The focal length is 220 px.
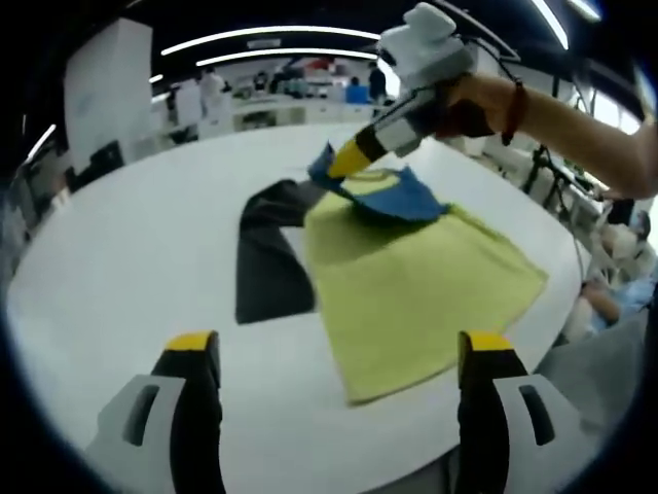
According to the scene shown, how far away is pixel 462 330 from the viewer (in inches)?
7.81

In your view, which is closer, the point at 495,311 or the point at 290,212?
the point at 495,311

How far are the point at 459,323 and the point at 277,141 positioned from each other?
0.754 meters

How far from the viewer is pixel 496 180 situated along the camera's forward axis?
588mm

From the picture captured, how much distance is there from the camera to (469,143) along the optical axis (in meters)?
3.379

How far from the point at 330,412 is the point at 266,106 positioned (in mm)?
2567

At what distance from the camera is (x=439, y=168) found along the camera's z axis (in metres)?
0.584

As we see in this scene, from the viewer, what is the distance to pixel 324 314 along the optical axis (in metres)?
0.217

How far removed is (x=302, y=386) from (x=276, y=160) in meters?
0.538

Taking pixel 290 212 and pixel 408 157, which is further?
pixel 408 157

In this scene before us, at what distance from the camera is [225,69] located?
3849 mm

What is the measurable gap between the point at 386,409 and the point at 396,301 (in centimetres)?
11.8

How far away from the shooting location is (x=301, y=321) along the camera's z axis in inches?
8.24

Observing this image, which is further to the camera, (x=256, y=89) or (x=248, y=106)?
(x=256, y=89)

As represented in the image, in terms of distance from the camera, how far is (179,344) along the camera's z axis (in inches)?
3.01

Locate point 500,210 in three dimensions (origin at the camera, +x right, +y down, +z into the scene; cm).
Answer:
(39.6, -7.6, 41.9)

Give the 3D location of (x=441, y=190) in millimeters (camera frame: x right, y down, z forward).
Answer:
(243, -119, 459)
